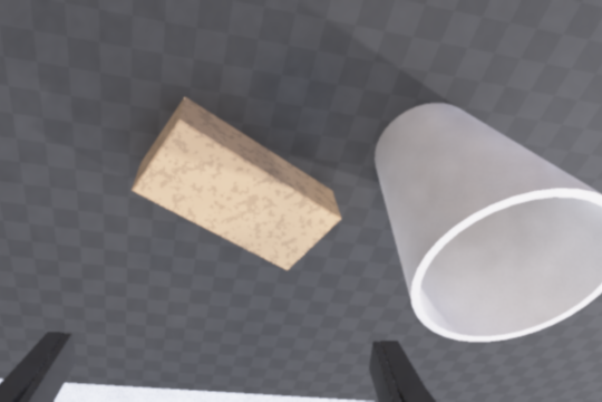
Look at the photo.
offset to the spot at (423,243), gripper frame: Right 0.066 m, up 0.007 m, forward 0.046 m
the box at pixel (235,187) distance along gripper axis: 0.105 m
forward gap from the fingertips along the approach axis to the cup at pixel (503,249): 0.088 m
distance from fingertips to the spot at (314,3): 0.148 m
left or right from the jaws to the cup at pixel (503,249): Right
